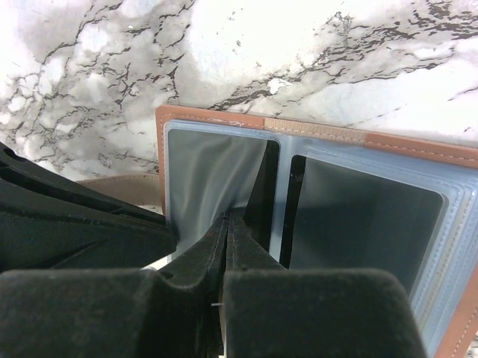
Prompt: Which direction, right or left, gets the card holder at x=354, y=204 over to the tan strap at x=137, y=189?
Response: left

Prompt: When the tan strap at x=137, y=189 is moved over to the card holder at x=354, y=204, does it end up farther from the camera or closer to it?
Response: closer

